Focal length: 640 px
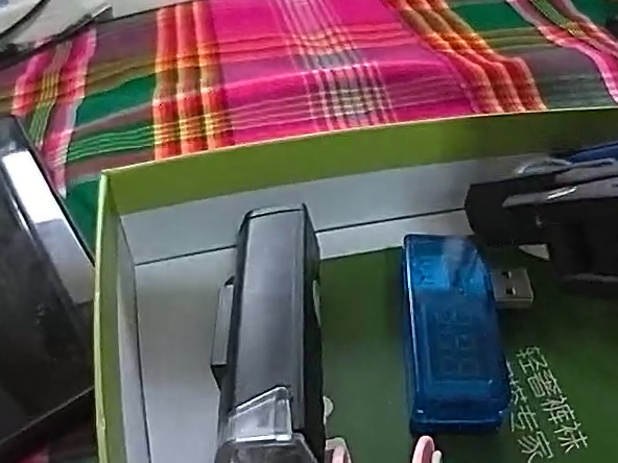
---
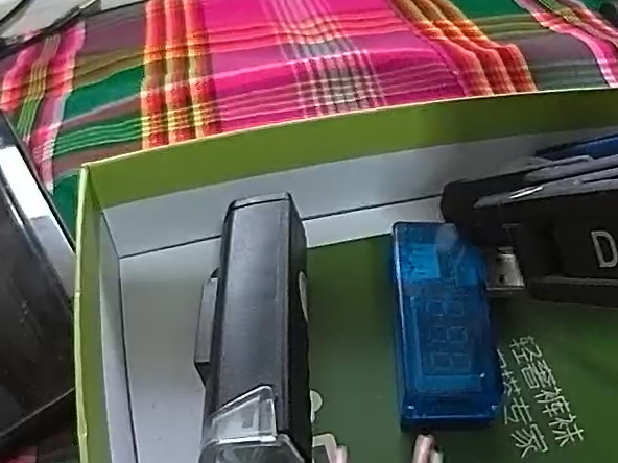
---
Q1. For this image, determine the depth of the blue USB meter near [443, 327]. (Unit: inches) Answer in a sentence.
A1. It's about 5.6 inches away.

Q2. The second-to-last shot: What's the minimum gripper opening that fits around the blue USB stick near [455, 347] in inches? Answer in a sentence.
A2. My estimate is 0.9 inches.

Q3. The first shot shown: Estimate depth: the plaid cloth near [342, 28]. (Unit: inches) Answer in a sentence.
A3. It's roughly 11.7 inches from the lens.

